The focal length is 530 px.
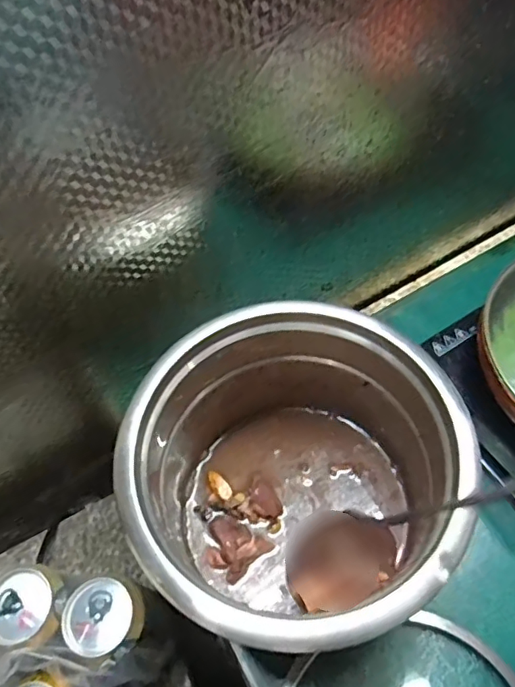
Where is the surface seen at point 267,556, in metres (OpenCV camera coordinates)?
(0.010, 0.207, 0.520)

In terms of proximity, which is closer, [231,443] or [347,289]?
[231,443]

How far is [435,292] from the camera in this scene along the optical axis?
76.9 cm

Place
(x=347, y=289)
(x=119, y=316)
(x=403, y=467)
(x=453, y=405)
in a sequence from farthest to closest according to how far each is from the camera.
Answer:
1. (x=347, y=289)
2. (x=119, y=316)
3. (x=403, y=467)
4. (x=453, y=405)

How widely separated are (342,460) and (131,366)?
28.4 cm

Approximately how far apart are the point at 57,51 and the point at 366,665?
0.779 meters

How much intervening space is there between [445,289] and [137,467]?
54.8cm

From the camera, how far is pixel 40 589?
1.397 feet

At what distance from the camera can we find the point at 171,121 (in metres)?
0.551

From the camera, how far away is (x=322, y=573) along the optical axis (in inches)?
16.13

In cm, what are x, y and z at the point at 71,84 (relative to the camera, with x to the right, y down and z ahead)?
(-25.0, -34.9, 71.6)

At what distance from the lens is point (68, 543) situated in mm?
607

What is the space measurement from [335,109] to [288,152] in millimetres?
91

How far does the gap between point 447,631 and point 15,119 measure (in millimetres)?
789

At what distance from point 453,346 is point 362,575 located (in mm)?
314

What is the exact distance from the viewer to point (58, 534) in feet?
1.998

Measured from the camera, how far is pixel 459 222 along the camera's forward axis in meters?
0.773

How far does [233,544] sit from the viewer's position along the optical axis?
52.2cm

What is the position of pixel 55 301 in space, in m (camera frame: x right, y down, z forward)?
(-0.231, -0.048, 0.610)

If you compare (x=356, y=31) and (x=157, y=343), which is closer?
(x=356, y=31)

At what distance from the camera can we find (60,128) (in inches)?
29.32

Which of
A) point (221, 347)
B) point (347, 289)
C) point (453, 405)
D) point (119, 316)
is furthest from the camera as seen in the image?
point (347, 289)

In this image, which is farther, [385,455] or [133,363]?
[133,363]
